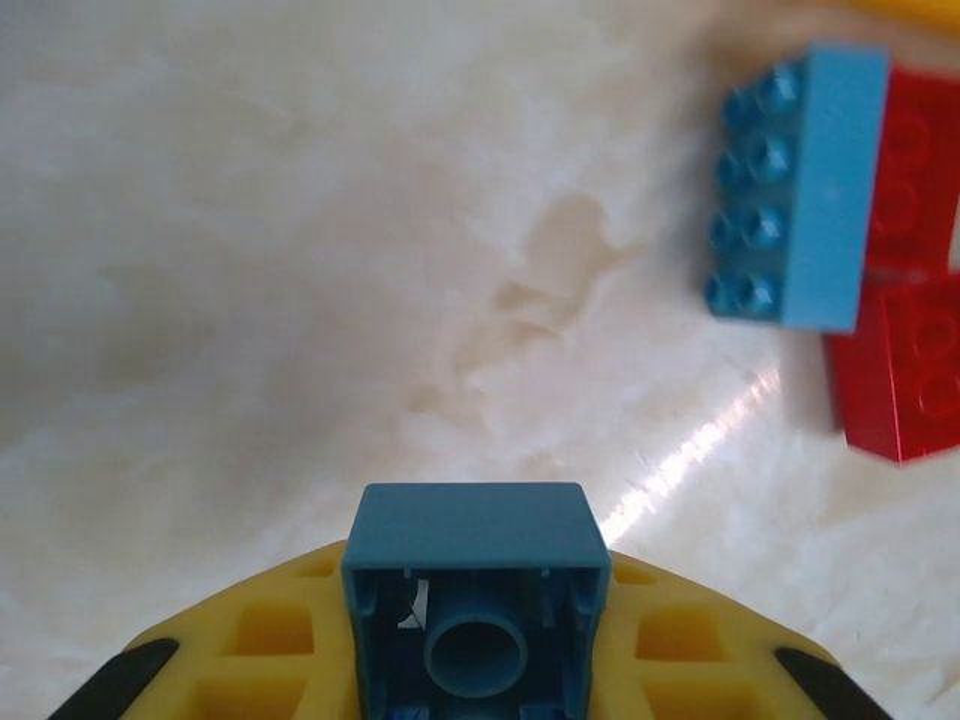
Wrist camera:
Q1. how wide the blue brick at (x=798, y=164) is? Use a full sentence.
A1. The blue brick at (x=798, y=164) is approximately 1.5 in in width.

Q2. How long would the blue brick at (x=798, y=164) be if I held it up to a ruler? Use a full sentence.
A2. Lengthwise, the blue brick at (x=798, y=164) comes in at around 2.4 in.

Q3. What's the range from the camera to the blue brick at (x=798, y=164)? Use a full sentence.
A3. The distance between the lens and the blue brick at (x=798, y=164) is 5.3 in.

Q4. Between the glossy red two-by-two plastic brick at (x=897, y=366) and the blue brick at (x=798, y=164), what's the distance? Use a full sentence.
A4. The blue brick at (x=798, y=164) lies at a distance from the glossy red two-by-two plastic brick at (x=897, y=366) of about 2.5 in.

